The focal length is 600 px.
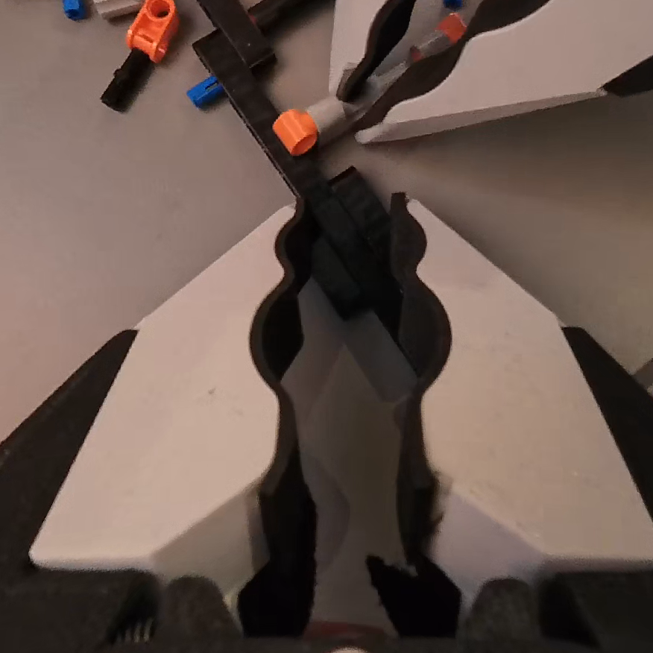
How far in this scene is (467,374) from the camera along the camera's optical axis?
85mm

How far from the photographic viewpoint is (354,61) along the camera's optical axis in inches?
4.85

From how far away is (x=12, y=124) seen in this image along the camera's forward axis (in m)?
0.149

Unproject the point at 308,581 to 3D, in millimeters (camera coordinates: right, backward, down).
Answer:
(-4, -151, 60)

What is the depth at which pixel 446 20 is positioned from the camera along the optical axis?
14.9 centimetres

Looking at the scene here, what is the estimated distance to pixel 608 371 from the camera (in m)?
0.085

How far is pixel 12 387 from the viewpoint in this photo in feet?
0.488

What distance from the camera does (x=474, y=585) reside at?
0.242 ft

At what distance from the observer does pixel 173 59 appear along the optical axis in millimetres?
152

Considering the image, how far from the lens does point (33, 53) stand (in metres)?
0.150
